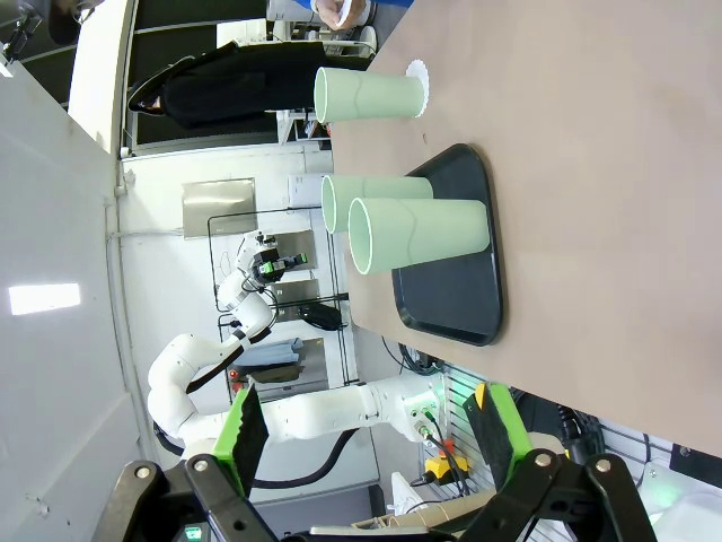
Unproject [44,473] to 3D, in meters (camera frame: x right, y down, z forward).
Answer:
(-1.864, 1.120, 1.684)

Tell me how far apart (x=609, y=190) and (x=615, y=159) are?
27 millimetres

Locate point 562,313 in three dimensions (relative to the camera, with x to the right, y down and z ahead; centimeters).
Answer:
(20.1, 3.1, 37.9)

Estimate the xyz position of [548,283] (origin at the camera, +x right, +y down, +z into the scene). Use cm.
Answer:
(19.3, 0.2, 39.4)

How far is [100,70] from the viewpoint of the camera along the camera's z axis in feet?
10.80

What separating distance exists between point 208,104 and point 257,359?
2.60 metres

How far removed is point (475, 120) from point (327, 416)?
2.334 ft

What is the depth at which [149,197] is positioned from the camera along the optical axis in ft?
12.87

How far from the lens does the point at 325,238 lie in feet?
14.60

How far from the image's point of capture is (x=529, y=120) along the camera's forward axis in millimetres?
381

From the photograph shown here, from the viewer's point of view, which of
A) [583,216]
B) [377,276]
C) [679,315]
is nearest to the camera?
[679,315]

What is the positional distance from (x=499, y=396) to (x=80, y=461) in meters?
3.13

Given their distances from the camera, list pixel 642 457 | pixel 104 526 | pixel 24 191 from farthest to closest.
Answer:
pixel 24 191 → pixel 642 457 → pixel 104 526

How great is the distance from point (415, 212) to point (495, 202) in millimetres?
105

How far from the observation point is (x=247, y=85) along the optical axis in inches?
83.75

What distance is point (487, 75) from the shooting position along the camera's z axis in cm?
43.2

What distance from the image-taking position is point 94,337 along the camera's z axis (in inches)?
116.97

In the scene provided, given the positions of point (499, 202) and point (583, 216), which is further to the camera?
point (499, 202)

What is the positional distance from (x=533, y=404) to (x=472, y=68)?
524 millimetres

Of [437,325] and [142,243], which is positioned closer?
[437,325]

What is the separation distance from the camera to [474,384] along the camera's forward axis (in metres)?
0.83

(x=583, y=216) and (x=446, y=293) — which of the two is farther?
(x=446, y=293)

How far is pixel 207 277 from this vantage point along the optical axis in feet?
13.51
